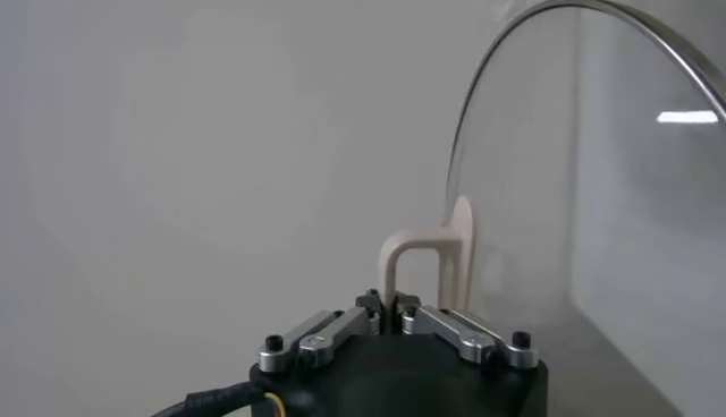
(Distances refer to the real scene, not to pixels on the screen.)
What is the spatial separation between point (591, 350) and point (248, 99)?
2.396ft

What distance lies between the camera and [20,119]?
0.678 m

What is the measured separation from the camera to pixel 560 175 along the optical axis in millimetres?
598

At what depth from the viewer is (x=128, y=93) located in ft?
2.140

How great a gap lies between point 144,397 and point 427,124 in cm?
79.7

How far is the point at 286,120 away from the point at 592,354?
2.173 feet

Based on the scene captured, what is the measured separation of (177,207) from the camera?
0.684m

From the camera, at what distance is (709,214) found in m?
0.328

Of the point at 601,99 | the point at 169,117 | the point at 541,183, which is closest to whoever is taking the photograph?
the point at 601,99

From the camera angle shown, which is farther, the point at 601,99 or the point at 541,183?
the point at 541,183

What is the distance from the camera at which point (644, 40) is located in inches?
16.11

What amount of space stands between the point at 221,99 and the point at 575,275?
2.159ft

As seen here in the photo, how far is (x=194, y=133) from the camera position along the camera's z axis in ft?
2.143

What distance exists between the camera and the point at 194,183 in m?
0.671

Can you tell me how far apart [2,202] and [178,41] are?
1.571 feet

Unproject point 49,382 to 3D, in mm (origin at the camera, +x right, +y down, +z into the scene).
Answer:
(-685, 368, 797)

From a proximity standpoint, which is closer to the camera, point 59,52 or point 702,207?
point 702,207

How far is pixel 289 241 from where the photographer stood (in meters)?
0.672

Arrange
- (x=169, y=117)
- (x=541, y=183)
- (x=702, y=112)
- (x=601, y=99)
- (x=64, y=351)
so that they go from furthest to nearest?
(x=64, y=351)
(x=169, y=117)
(x=541, y=183)
(x=601, y=99)
(x=702, y=112)

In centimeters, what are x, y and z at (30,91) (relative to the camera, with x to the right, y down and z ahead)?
(-60.7, -21.8, 66.6)

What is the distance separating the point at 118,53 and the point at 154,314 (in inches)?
19.19

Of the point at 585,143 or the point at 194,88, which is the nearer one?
the point at 585,143

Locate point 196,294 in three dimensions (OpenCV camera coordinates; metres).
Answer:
(-0.327, 0.158, 0.715)
